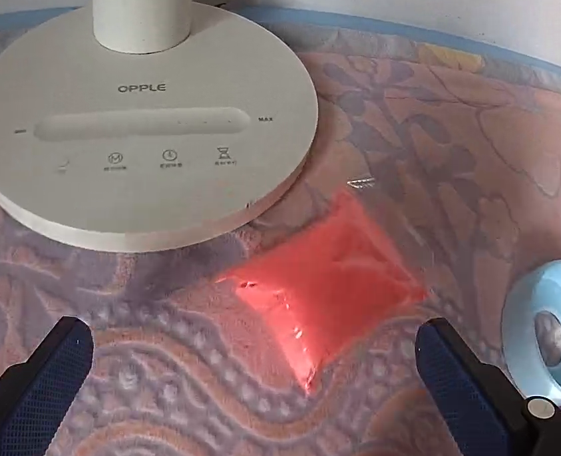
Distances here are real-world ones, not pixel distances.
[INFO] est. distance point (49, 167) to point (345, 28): 205 mm.
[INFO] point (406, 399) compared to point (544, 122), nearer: Point (406, 399).
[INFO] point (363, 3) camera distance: 251 mm.
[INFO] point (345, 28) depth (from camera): 246 mm.
